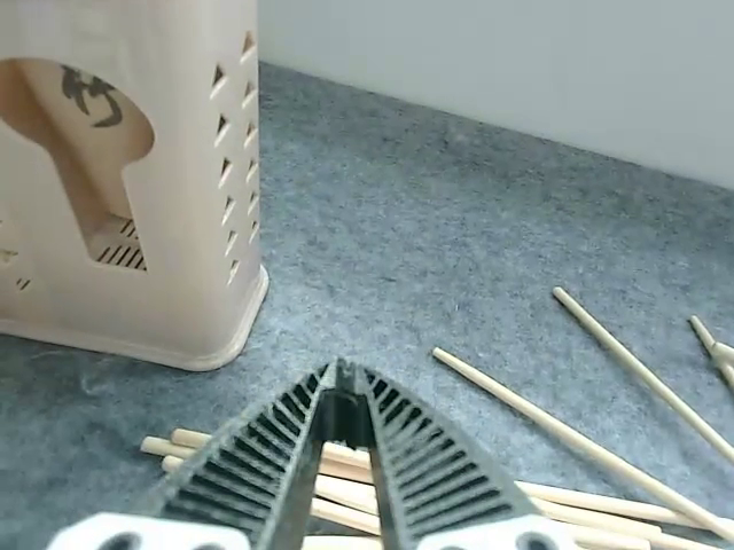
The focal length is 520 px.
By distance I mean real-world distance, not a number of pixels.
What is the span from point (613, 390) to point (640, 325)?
55mm

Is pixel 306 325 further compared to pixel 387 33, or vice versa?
pixel 387 33

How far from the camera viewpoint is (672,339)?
282 millimetres

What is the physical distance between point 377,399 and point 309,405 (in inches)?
0.60

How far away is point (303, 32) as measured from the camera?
1.443ft

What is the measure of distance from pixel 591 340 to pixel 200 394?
19.5 cm

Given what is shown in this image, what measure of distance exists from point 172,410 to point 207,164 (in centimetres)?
10.7

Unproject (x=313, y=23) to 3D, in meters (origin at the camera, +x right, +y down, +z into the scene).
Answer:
(-0.056, -0.210, 0.433)

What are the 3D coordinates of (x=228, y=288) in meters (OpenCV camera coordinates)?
(-0.062, 0.005, 0.211)

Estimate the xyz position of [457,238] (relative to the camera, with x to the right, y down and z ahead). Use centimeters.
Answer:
(4.7, -2.3, 31.9)

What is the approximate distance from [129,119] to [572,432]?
0.206m

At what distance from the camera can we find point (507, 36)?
0.395 m

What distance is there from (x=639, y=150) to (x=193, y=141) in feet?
1.252

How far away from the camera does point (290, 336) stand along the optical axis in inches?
9.75

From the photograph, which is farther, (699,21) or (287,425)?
(699,21)

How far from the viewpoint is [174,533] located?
0.071 meters

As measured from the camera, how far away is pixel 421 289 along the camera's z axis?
28.3 centimetres

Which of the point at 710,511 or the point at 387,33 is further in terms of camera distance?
the point at 387,33

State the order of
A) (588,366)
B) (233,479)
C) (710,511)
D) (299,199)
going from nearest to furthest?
(233,479), (710,511), (588,366), (299,199)

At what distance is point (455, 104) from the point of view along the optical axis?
1.446 ft

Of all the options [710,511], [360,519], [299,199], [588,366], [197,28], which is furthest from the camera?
[299,199]

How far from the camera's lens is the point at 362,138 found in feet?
1.278

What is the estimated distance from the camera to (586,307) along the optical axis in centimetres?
29.1
